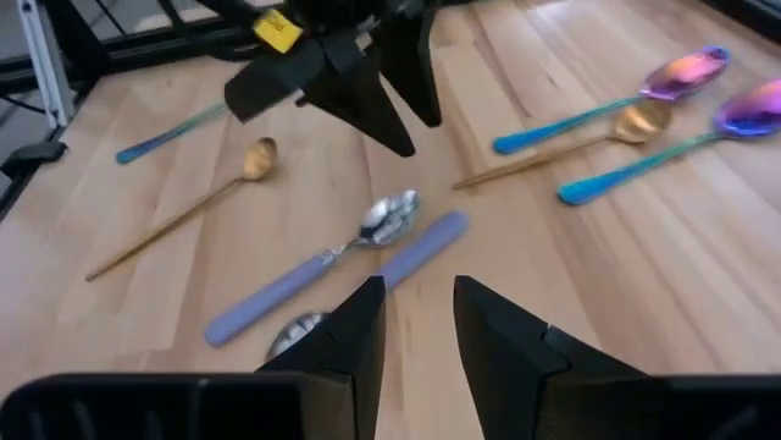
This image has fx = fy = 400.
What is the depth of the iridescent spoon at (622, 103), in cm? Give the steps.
Physical size ≈ 19.1 cm
Endpoints: (509, 153), (728, 57)
Apparent size = √((728 − 509)² + (153 − 57)²) = 239 px
Depth = focal length × physical size / apparent size = 400 × 19.1 / 239 = 32.0 cm
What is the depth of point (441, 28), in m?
0.478
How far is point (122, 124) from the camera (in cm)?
43.9
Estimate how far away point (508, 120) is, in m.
0.349
